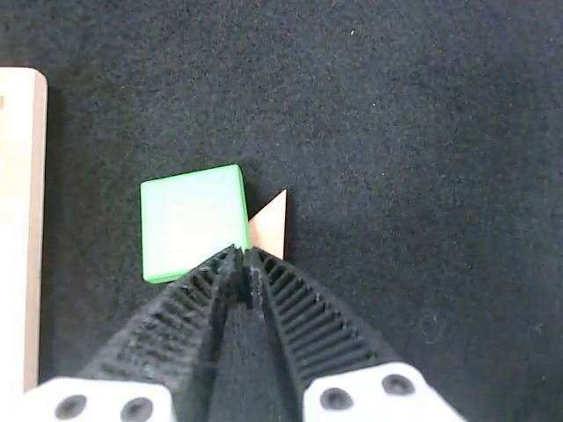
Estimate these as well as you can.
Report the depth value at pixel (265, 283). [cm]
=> approximately 10.9 cm
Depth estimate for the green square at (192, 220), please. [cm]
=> approximately 13.2 cm
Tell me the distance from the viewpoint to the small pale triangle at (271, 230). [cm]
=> approximately 13.9 cm
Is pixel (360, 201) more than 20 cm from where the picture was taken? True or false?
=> false
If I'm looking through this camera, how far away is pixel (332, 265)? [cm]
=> approximately 14.6 cm
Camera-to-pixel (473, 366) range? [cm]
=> approximately 14.4 cm
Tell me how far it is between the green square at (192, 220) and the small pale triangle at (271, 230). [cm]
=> approximately 2.7 cm
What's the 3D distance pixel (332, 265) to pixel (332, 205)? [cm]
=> approximately 2.2 cm
